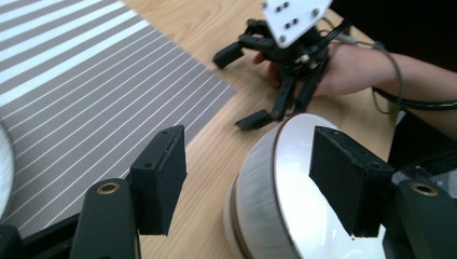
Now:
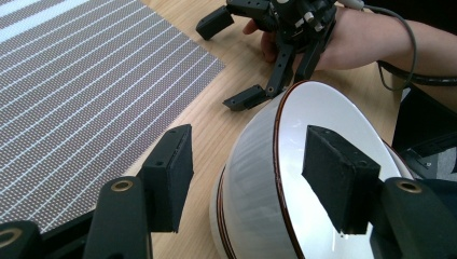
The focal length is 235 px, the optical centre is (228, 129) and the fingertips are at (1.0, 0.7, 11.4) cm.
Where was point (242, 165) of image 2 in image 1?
[250, 175]
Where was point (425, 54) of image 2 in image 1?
[410, 82]
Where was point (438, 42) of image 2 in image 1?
[422, 73]
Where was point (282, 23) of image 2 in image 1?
[284, 59]
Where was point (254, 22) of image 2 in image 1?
[262, 54]
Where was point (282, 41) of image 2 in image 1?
[285, 73]
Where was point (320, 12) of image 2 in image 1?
[315, 53]
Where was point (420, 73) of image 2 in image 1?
[409, 99]
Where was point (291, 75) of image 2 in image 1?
[293, 101]
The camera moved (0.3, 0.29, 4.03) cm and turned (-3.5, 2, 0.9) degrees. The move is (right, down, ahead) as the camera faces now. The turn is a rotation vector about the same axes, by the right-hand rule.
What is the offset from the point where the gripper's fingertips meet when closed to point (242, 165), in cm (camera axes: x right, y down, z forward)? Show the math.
Same point in image 1: (250, 175)
Lens distortion: small
Without the rotation = (250, 175) rotated by (3.5, -2, -0.9) degrees = (242, 160)
Disparity in y = 160 - 165 = -5 px, too small to triangulate
Depth by eye ≈ 11.1 cm
Right of the camera = (x - centre x) * depth / focal length = (242 - 228) * 11.1 / 235 = 0.7 cm
Down from the camera = (y - centre y) * depth / focal length = (165 - 129) * 11.1 / 235 = 1.7 cm
Offset = (right, down, depth) - fingertips = (0.7, 1.7, 11.1) - (1.0, 0.7, 11.4) = (-0.3, 1.0, -0.3) cm
Between the fingers? yes
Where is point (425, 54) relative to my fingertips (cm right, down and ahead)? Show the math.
Same point in image 1: (410, 82)
Lens distortion: small
Without the rotation = (410, 82) rotated by (3.5, -2, -0.9) degrees = (399, 66)
Disparity in x = 399 - 425 = -26 px
Pixels from centre = 399 - 228 = 171 px
Depth = (focal length * move right - pixels from centre * move ahead) / disparity = (235 * 0.3 - 171 * 4.03) / (-26) = (70.5 - 689.13) / (-26) = -618.63 / (-26) = 23.8 cm
Right of the camera ≈ 20.1 cm
Down from the camera ≈ -7.7 cm
Offset = (right, down, depth) - fingertips = (20.1, -7.7, 23.8) - (1.0, 0.7, 11.4) = (19.1, -8.4, 12.4) cm
Between the fingers? no
